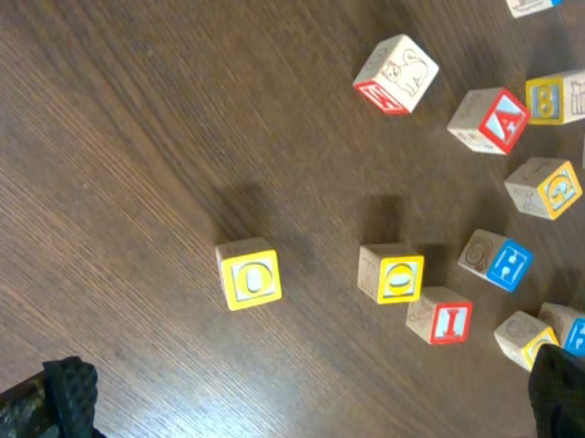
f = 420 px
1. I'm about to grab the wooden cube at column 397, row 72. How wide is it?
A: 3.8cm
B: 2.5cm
A
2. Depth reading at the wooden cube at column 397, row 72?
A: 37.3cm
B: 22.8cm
B
